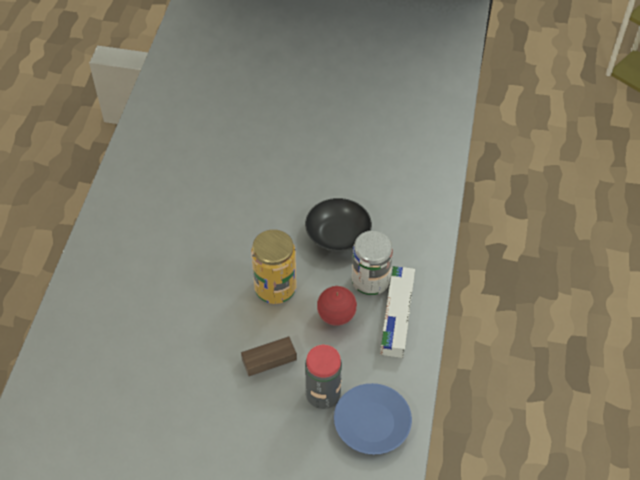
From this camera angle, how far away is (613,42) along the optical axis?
3560 millimetres

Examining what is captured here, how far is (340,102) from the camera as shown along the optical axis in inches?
95.13

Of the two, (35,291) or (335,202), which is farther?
(35,291)

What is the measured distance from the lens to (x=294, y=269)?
2.010 metres

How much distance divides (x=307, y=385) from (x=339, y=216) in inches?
18.35

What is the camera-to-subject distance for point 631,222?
307.1 cm

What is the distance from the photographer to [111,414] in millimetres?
1913

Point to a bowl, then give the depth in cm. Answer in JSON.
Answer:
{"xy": [337, 224], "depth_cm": 218.6}

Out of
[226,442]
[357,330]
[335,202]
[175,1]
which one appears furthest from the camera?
[175,1]

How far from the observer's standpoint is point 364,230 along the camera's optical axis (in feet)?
7.089

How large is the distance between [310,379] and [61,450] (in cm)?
49.5

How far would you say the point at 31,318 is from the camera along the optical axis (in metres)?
2.855

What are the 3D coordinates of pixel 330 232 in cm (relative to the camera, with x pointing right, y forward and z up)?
(2.3, 217.3, 1.7)

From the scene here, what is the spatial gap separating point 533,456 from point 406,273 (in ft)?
2.722

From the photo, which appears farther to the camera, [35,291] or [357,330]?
[35,291]

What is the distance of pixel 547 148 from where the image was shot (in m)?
3.254

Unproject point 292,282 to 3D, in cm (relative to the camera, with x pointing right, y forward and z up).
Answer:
(-5.7, 203.1, -8.8)

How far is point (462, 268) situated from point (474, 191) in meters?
0.307
